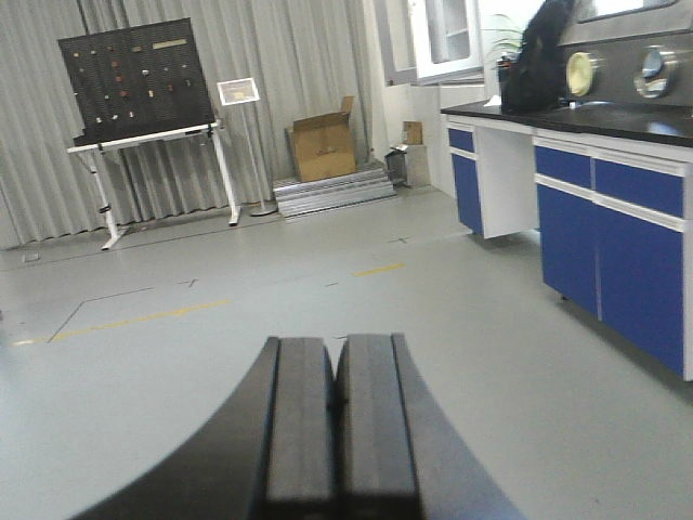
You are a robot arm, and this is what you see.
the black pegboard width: 0.96 m
